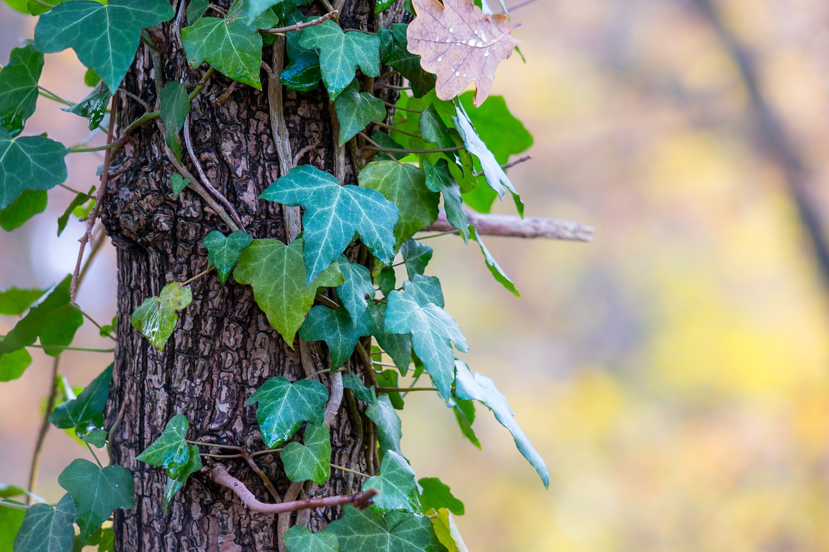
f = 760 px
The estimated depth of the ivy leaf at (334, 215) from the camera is 31.3 cm.
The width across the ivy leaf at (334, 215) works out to 5.8 cm.
